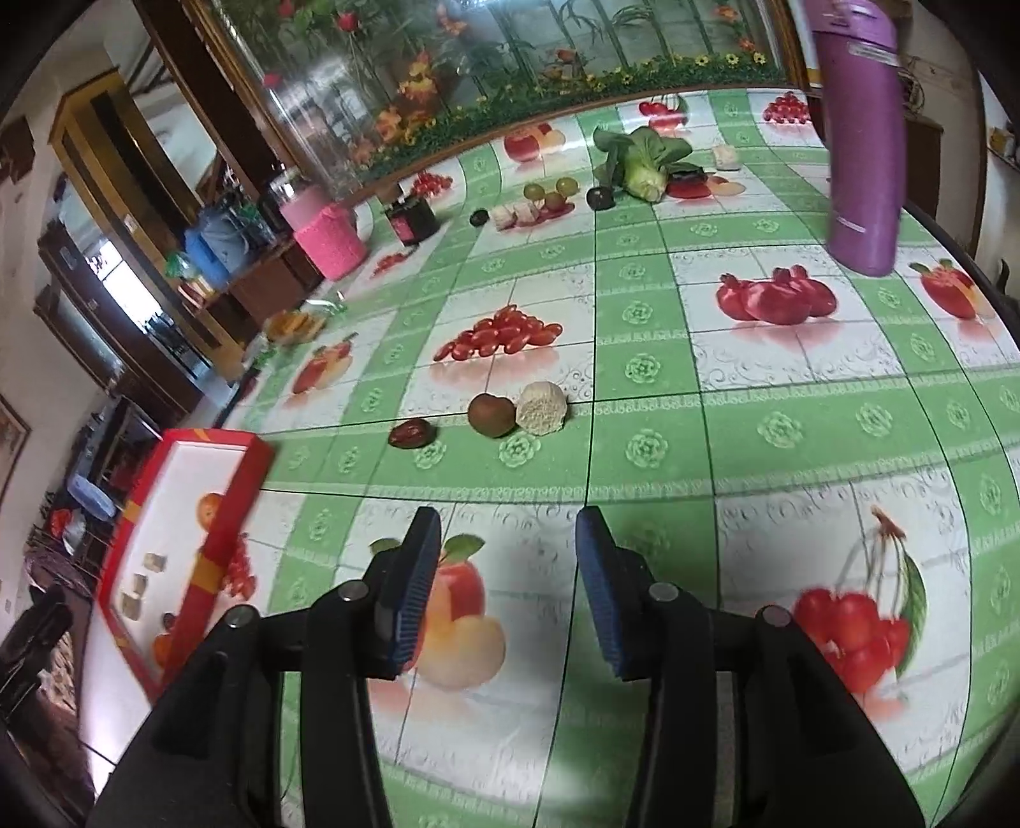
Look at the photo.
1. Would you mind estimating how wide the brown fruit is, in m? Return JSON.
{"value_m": 0.026}
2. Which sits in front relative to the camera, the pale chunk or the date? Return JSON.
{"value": "pale chunk"}
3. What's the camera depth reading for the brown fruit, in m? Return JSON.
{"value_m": 0.203}
